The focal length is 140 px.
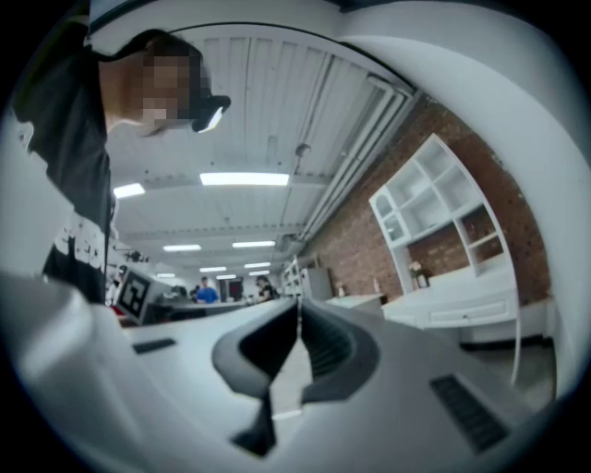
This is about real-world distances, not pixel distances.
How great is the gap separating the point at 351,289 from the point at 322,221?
5.426 feet

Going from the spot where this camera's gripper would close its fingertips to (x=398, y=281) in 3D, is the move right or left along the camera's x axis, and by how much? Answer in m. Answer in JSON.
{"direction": "right", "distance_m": 1.272}

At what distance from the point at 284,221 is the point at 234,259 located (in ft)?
7.912

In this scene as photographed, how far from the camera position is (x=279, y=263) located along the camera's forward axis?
494.4 cm

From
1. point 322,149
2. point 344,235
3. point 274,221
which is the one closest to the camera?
point 322,149

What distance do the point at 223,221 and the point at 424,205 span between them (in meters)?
3.789

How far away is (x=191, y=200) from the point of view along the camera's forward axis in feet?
7.501

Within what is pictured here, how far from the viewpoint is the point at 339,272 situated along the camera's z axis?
290.5 cm

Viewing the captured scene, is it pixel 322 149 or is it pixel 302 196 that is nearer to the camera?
pixel 322 149

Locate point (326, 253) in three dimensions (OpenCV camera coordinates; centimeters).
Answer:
(62.2, 53.8, 343.2)

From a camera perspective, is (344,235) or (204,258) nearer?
(344,235)

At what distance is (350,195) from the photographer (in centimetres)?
241.7

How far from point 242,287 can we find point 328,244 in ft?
10.864

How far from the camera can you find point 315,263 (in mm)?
3950

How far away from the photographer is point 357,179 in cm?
213.6

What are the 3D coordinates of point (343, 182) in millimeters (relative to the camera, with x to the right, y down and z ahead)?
(671, -816, 2129)

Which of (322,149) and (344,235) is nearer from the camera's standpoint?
(322,149)

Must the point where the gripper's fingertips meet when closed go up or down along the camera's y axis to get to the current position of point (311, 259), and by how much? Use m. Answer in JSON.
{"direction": "down", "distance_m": 0.762}

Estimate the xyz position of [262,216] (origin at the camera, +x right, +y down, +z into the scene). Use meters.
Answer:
(-0.976, -0.393, 3.345)

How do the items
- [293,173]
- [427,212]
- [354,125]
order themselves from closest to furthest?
[427,212] → [354,125] → [293,173]

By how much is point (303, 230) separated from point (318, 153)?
2.111m

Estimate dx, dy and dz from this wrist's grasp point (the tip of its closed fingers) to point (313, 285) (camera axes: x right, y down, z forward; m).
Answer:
(0.276, 1.190, 2.958)

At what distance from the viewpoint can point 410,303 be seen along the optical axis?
85.8 centimetres

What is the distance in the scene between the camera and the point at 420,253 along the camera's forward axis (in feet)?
4.116

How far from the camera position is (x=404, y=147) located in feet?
4.203

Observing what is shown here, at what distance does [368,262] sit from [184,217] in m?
3.971

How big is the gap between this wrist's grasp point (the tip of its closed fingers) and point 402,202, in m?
1.641
